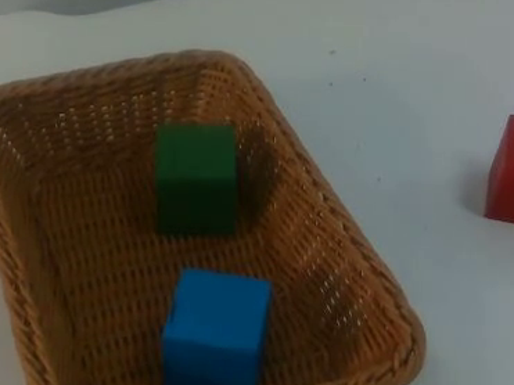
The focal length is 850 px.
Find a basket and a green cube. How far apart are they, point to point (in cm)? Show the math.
Basket: at (60, 144), depth ≈ 57.4 cm
Green cube: at (196, 172), depth ≈ 50.5 cm
Difference across the image ≈ 9.5 cm
Depth difference = 57.4 − 50.5 = 6.9 cm
Distance = √(difference across the image² + depth difference²) = √(9.5² + 6.9²) = 11.7 cm
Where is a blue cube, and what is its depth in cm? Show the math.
Pixel: (214, 331)
Opposite edges: (164, 329), (263, 344)
Span in the image = √((263 − 164)² + (344 − 329)²) = 100 px
Physical span ≈ 5.0 cm
Distance = focal length × physical span ÷ span in the image = 850 × 5.0 ÷ 100 = 42.5 cm
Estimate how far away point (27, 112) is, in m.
0.55
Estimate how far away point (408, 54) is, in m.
0.69
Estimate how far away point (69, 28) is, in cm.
71.6
